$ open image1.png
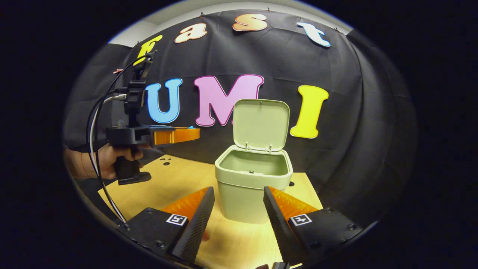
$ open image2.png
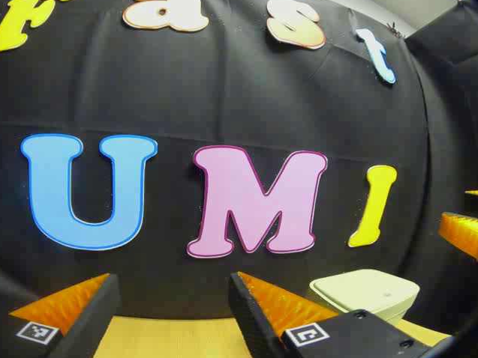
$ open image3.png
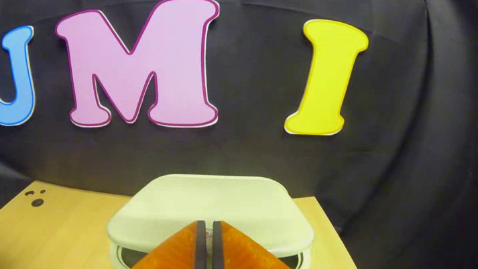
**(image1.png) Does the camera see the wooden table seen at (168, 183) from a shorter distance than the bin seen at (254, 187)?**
No.

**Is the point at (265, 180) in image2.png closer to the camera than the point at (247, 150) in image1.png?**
No.

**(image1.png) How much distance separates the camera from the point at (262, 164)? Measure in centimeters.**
Roughly 46.0 cm.

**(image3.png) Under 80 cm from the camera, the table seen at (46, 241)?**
Yes.

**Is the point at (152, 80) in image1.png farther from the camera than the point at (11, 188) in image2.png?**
Yes.

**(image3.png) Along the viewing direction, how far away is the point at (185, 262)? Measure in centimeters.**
Roughly 9.0 cm.

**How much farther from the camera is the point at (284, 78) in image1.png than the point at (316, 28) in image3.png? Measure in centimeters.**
9.5 cm.

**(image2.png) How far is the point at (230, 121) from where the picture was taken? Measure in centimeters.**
Roughly 55.7 cm.

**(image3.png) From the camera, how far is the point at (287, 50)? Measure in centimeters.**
Roughly 37.6 cm.

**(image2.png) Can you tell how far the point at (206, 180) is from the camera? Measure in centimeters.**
Roughly 54.0 cm.

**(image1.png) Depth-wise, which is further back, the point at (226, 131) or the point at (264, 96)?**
The point at (226, 131).

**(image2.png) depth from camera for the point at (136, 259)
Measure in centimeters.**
Roughly 51.1 cm.

